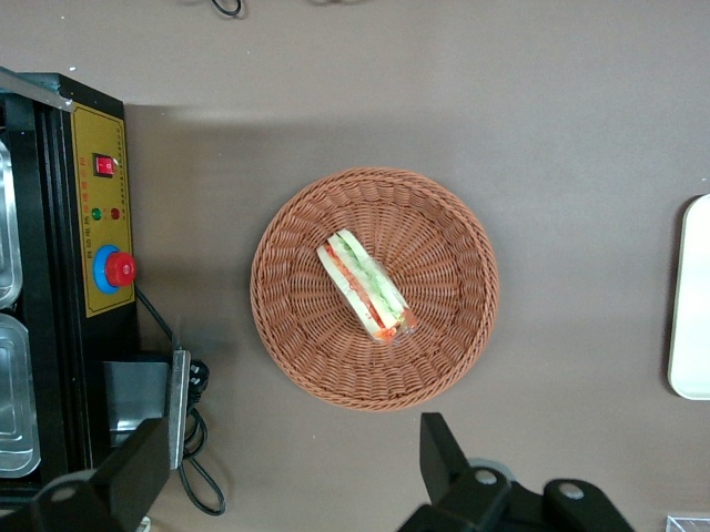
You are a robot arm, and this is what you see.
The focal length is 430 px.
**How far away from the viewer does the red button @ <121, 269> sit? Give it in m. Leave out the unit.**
0.507

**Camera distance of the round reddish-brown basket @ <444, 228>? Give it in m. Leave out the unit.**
0.527

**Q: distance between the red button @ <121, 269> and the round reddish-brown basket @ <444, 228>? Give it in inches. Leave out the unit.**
15.3

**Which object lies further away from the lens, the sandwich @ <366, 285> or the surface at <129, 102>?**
surface at <129, 102>

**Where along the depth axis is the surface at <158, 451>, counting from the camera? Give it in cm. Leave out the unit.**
13.4

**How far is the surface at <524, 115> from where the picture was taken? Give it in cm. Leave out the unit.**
52.8

